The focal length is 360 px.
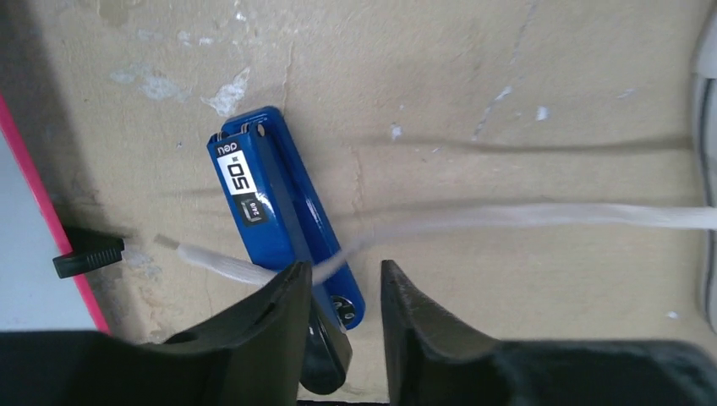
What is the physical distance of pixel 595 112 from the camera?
17.1cm

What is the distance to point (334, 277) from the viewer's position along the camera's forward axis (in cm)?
22.4

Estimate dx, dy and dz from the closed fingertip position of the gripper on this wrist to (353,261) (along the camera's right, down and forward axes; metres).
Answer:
(0.001, 0.009, 0.078)

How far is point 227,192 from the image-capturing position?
0.166 metres

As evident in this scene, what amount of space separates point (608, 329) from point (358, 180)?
19.1 centimetres

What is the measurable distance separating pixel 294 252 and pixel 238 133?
63mm

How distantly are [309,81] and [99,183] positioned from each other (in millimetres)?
145

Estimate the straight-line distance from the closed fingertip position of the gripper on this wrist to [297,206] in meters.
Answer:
0.060

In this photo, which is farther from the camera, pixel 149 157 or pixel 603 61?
pixel 149 157

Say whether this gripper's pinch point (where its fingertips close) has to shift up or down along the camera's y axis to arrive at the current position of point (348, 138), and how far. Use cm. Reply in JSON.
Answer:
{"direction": "up", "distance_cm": 6.0}

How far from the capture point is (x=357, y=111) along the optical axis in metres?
0.181

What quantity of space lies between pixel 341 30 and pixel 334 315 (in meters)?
0.146

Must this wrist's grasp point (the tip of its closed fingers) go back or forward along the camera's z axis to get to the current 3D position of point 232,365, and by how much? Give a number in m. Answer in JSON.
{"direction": "back", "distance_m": 0.090}

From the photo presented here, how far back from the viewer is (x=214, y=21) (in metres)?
0.166

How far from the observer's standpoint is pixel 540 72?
165 millimetres

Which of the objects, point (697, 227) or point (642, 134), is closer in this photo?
point (642, 134)

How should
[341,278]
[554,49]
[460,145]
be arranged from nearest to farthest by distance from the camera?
[554,49]
[460,145]
[341,278]

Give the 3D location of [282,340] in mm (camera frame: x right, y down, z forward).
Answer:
(-21, 35, 95)

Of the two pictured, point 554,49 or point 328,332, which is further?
point 328,332

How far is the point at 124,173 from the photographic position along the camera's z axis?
0.690ft

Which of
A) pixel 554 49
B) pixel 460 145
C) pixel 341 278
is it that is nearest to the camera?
pixel 554 49

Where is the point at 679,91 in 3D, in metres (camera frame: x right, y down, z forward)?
(0.143, -0.052, 0.164)

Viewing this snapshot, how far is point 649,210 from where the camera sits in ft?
0.632

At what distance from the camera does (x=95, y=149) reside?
20.4 cm

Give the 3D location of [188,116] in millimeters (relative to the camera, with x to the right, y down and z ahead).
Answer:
(-92, -47, 190)

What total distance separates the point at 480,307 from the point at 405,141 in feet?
0.403

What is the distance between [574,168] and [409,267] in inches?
4.17
